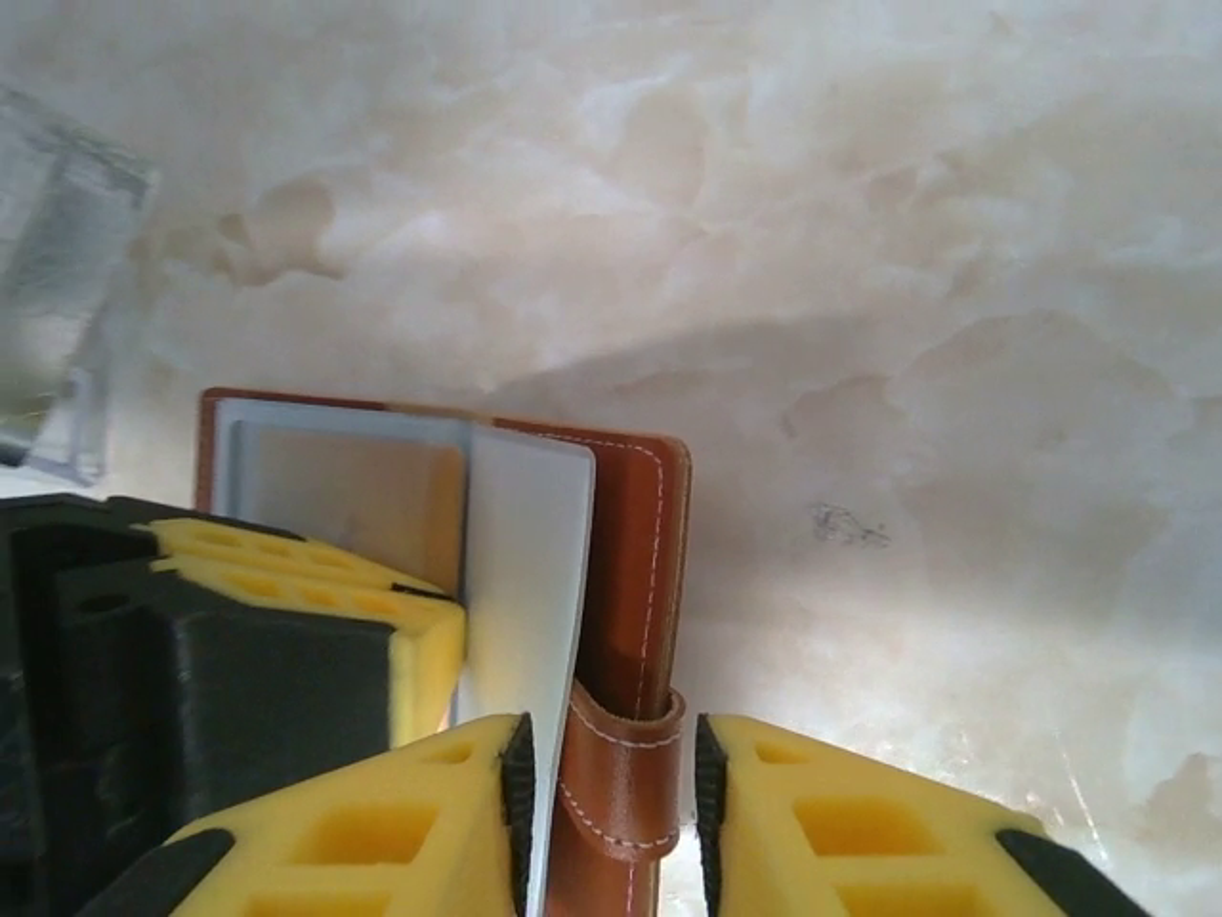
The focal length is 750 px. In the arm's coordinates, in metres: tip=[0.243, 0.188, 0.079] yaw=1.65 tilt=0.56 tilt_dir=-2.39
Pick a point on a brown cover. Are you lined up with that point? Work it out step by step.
Brown cover: pixel (617, 807)
Spot straight below the gripper: (680, 683)
Offset right in the picture ≈ -0.009 m
Offset up in the picture ≈ -0.019 m
Picture right, in the arm's axes = (cos(yaw), sin(yaw)) = (cos(1.65), sin(1.65)) = (-0.079, 0.997)
Picture up, in the arm's axes = (-sin(yaw), cos(yaw)) = (-0.997, -0.079)
Move = offset right × picture right + offset up × picture up = -0.009 × (-0.079, 0.997) + (-0.019) × (-0.997, -0.079) = (0.020, -0.007) m
Goal = tip + move = (0.243, 0.188) + (0.020, -0.007) = (0.263, 0.181) m
Length of the move = √(0.020² + (-0.007)²) = 0.021 m
Lined up (within 0.02 m)? 0.021 ≥ 0.02, so no
